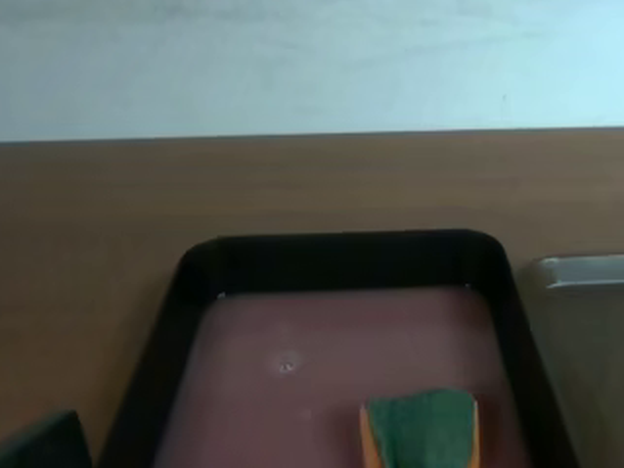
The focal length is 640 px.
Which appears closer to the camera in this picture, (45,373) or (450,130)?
(45,373)

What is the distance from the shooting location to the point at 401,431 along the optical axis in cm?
26.8

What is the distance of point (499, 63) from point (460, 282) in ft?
0.919

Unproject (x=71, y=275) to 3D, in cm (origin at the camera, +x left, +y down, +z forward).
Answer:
(15.6, 2.7, 44.8)

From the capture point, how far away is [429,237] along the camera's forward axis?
37.4cm

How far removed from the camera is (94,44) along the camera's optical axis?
60.4 centimetres

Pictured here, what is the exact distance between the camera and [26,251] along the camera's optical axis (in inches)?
18.80

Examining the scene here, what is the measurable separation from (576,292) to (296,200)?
0.229 meters

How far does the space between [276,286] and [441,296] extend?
10.1cm

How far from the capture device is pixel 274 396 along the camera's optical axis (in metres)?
0.328

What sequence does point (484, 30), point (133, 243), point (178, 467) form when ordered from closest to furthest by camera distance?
point (178, 467), point (133, 243), point (484, 30)

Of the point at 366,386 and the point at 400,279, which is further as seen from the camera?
the point at 400,279

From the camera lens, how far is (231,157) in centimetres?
59.0

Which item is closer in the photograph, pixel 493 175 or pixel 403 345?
pixel 403 345

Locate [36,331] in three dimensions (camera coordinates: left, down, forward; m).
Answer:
(0.158, 0.057, 0.398)

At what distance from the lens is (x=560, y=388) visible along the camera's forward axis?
0.313 m

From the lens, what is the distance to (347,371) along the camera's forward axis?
339mm

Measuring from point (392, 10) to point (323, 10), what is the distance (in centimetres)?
6.1

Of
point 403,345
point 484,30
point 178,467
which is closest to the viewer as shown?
point 178,467

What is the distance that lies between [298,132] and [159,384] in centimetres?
35.4

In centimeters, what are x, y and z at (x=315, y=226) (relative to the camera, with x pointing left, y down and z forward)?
(-0.5, -0.6, 47.3)

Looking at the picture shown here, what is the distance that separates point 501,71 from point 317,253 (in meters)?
0.308

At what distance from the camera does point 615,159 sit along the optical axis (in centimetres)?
53.0
